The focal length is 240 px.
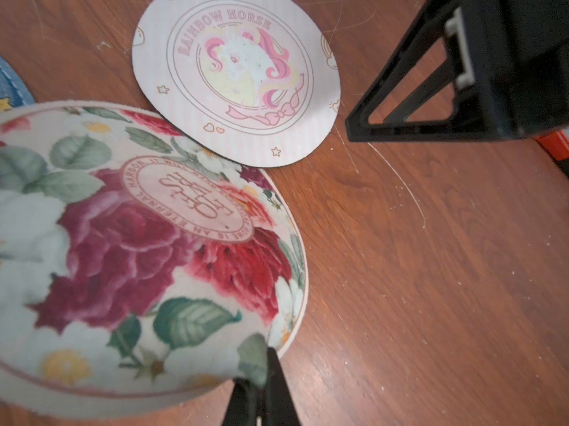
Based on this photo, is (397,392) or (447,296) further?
(447,296)

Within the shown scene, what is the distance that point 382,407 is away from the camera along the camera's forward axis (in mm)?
189

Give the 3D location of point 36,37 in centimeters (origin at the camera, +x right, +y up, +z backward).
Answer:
(-17.8, 11.9, -15.7)

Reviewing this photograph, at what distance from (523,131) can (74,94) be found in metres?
0.25

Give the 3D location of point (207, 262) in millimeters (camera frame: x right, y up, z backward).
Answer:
(-28, -17, -83)

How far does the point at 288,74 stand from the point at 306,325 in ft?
0.66

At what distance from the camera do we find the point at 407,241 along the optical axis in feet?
0.75

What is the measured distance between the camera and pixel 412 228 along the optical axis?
9.15 inches

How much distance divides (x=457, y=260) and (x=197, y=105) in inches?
10.57

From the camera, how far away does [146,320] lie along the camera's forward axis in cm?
6.4

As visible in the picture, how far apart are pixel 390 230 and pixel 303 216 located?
0.274ft

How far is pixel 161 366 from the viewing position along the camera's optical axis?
0.06m

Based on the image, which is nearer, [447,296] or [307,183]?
[307,183]

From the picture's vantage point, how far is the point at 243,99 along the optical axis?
20.1cm

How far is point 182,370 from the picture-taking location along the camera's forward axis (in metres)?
0.07

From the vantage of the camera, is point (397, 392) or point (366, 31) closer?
point (397, 392)

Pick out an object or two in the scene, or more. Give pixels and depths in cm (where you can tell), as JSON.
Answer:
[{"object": "floral coaster", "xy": [102, 240]}, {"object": "pink unicorn coaster", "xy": [239, 80], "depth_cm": 20.2}, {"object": "table", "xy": [442, 295], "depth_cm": 22.9}]

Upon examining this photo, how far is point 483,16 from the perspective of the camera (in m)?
0.10
